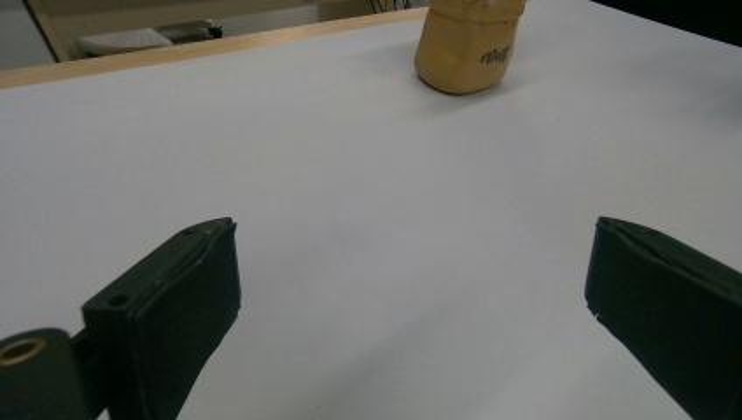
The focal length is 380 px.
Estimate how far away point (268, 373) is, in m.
0.148
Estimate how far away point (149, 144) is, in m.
0.253
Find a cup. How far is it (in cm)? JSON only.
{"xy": [468, 39], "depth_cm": 29.6}
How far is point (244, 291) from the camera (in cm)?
17.5
